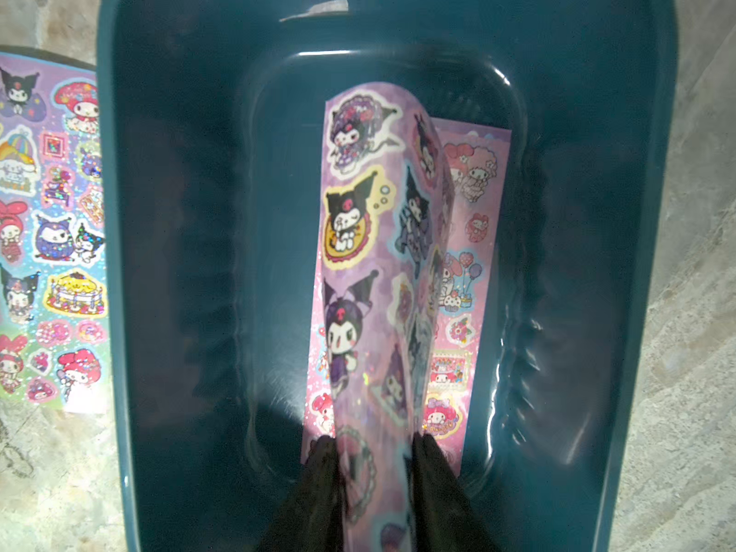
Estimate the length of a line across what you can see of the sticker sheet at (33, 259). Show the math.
True span ≈ 17.1 cm
Edge pixels: (29, 402), (39, 60)
Span in the image = √((39 − 29)² + (402 − 60)²) = 342 px
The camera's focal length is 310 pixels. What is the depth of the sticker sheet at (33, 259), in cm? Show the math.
Distance = focal length × true span ÷ span in the image = 310 × 17.1 ÷ 342 = 15.5 cm
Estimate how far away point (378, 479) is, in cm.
7.2
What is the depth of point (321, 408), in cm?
17.1
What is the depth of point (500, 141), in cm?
14.7
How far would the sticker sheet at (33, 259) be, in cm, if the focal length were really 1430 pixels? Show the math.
Distance = focal length × true span ÷ span in the image = 1430 × 17.1 ÷ 342 = 71.5 cm
